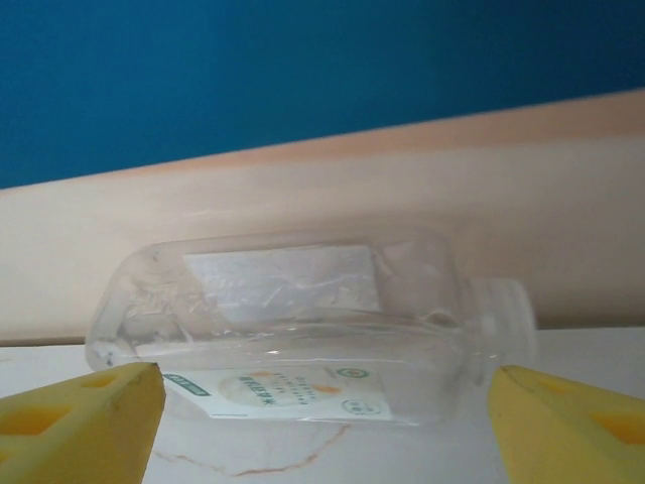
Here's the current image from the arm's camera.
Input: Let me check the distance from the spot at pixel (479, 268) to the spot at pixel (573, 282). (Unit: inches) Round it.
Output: They're about 2 inches apart.
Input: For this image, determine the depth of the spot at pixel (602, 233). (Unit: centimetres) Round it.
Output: The spot at pixel (602, 233) sits about 14 centimetres away.
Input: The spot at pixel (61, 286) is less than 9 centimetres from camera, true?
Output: no
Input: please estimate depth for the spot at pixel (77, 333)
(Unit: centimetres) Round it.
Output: 26 centimetres, roughly.
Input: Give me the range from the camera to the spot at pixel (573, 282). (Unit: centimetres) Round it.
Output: That's 17 centimetres.
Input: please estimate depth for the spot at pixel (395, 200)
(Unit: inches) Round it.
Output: 5 inches or so.
